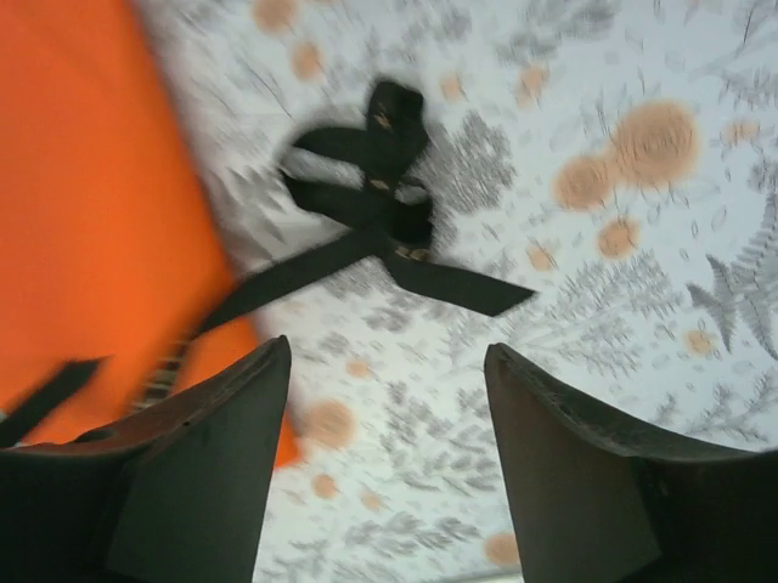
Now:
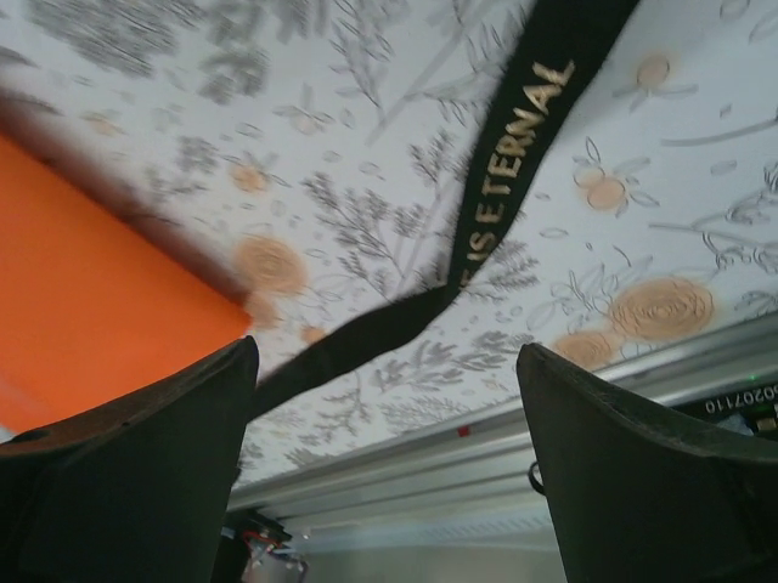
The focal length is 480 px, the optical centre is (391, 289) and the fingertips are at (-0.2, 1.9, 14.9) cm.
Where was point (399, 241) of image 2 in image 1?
[424, 436]
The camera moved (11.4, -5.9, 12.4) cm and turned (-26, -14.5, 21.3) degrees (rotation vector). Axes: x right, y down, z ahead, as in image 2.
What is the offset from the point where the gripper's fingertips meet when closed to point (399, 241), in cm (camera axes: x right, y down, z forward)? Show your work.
Match in image 1: (424, 436)
Lens distortion: small
Without the rotation = (424, 436) rotated by (26, 14.5, -21.3) degrees = (560, 173)
Disparity in x = 560 − 399 = 161 px
Pixels from centre = 560 − 391 = 169 px
Depth = (focal length × move right − pixels from centre × move ahead) / disparity = (480 × 11.4 − 169 × 12.4) / 161 = (5472 − 2095.6) / 161 = 3376.4 / 161 = 21.0 cm
Right of the camera = (x − centre x) × depth / focal length = (399 − 391) × 21.0 / 480 = 0.3 cm
Down from the camera = (y − centre y) × depth / focal length = (241 − 289) × 21.0 / 480 = -2.1 cm
From the fingertips = (right, down, depth) − fingertips = (0.3, -2.1, 21.0) − (-0.2, 1.9, 14.9) = (0.5, -4.0, 6.1) cm
Between the fingers? no
